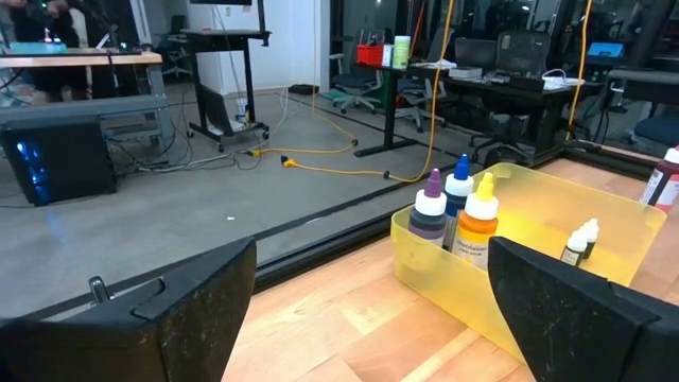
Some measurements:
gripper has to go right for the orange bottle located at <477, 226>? Yes
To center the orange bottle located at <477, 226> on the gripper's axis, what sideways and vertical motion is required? 10.8cm right; 7.4cm down
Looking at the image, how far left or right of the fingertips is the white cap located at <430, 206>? 6.8cm right
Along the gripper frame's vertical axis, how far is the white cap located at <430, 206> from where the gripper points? 6.0cm down
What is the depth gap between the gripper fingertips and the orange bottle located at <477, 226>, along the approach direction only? 17.8cm
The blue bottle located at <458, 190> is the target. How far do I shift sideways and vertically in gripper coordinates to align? 10.5cm right; 5.8cm down
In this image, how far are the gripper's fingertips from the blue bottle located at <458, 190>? 25.7cm
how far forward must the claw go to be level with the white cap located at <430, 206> 19.1cm
